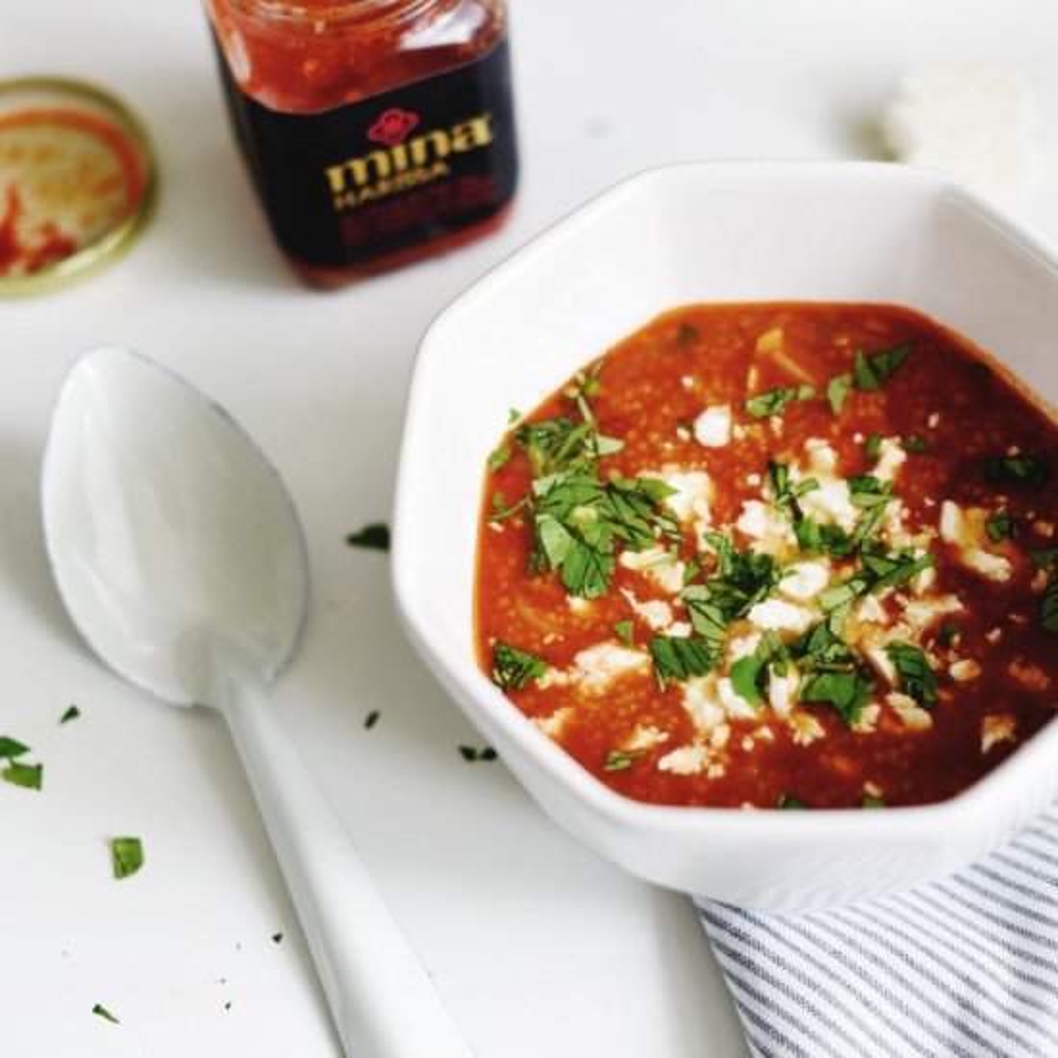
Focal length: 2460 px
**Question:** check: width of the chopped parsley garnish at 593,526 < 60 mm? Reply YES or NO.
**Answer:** YES.

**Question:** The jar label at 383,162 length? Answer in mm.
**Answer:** 61 mm.

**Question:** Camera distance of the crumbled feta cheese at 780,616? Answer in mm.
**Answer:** 518 mm.

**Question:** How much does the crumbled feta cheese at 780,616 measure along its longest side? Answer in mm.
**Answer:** 13 mm.

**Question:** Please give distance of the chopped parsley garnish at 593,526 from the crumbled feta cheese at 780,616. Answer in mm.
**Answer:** 45 mm.

